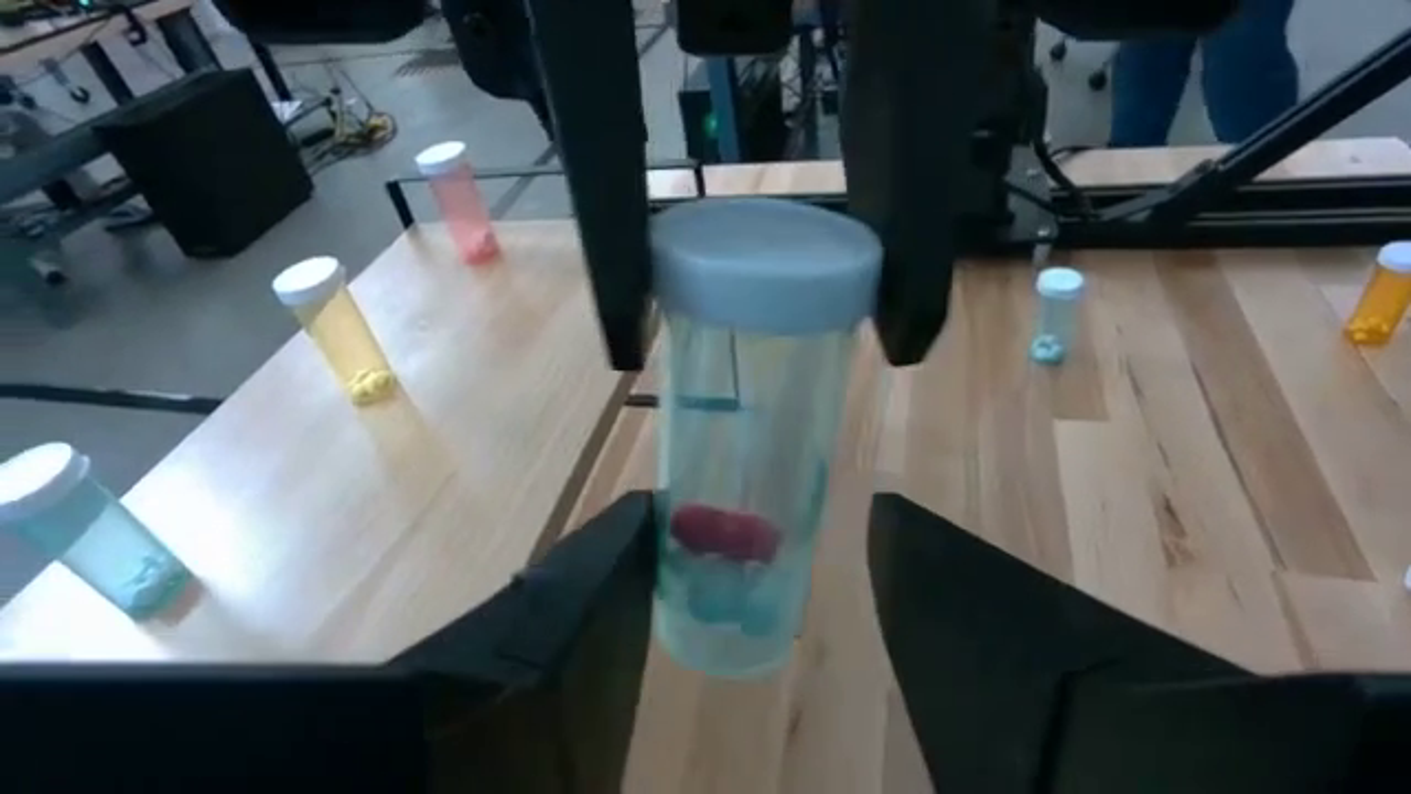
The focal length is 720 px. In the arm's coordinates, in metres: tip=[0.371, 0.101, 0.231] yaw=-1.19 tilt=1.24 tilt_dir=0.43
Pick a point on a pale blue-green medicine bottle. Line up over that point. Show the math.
Pale blue-green medicine bottle: at (748, 444)
Where the gripper would land: (776, 527)
Error right in the image ≈ -0.002 m
Error up in the image ≈ -0.002 m
Image right, in the arm's axes = (cos(yaw), sin(yaw)) = (cos(-1.19), sin(-1.19)) = (0.372, -0.928)
Image up, in the arm's axes = (-sin(yaw), cos(yaw)) = (0.928, 0.372)
Move = error right * image right + error up * image up = -0.002 * (0.372, -0.928) + (-0.002) * (0.928, 0.372) = (-0.003, 0.001) m
Goal = tip + move = (0.371, 0.101) + (-0.003, 0.001) = (0.368, 0.102) m
Distance to move = sqrt((-0.003)^2 + 0.001^2) = 0.003 m
Lined up to begin with (within 0.02 m)? 0.003 < 0.02, so yes
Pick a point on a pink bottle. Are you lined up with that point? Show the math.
Pink bottle: at (453, 201)
Where the gripper would land: (776, 527)
Error right in the image ≈ -0.160 m
Error up in the image ≈ 0.297 m
Image right, in the arm's axes = (cos(yaw), sin(yaw)) = (cos(-1.19), sin(-1.19)) = (0.372, -0.928)
Image up, in the arm's axes = (-sin(yaw), cos(yaw)) = (0.928, 0.372)
Move = error right * image right + error up * image up = -0.160 * (0.372, -0.928) + 0.297 * (0.928, 0.372) = (0.216, 0.259) m
Goal = tip + move = (0.371, 0.101) + (0.216, 0.259) = (0.587, 0.360) m
Distance to move = sqrt(0.216^2 + 0.259^2) = 0.337 m
Lined up (within 0.02 m)? 0.337 >= 0.02, so no
